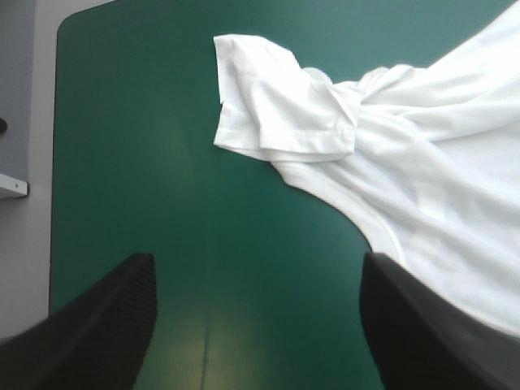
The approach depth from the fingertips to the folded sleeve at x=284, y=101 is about 0.346 metres.
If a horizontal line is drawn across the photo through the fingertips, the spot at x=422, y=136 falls above it.
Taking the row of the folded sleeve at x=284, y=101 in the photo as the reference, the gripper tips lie below it.
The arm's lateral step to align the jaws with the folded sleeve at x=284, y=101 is 0.033 metres to the right.
